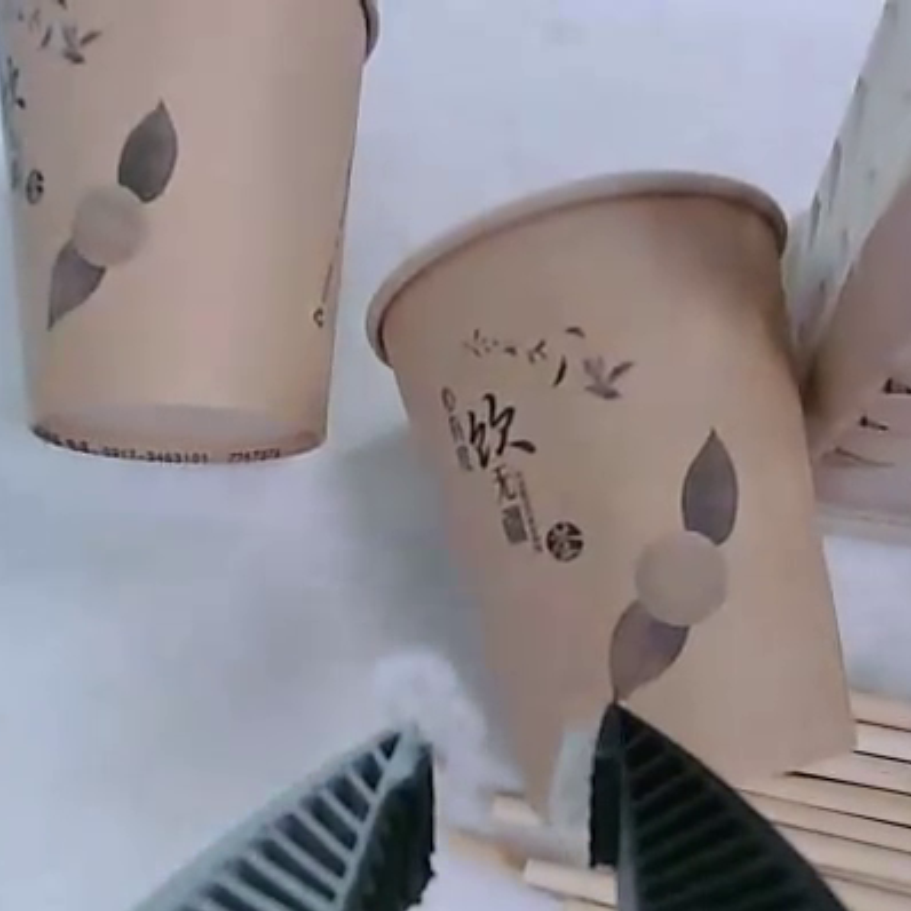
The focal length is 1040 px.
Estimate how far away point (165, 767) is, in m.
0.215
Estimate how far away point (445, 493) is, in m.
0.163
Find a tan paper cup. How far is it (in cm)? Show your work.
Position in the image: (181, 131)
Edges: (17, 231), (342, 231)
Span in pixels = 342 − 17 = 325 px
True span ≈ 5.3 cm
Depth = focal length × true span / span in pixels = 1040 × 5.3 / 325 = 17.0 cm
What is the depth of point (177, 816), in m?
0.213
